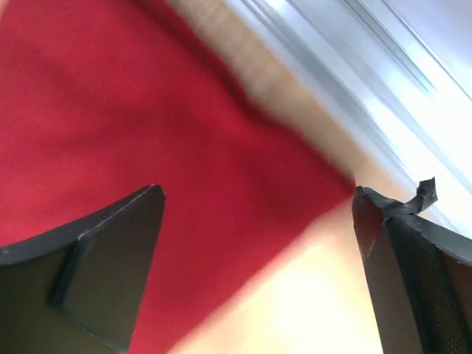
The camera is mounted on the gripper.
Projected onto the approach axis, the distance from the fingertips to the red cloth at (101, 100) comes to ninety-three millimetres.
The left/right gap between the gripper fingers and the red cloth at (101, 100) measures one hundred three millimetres left.
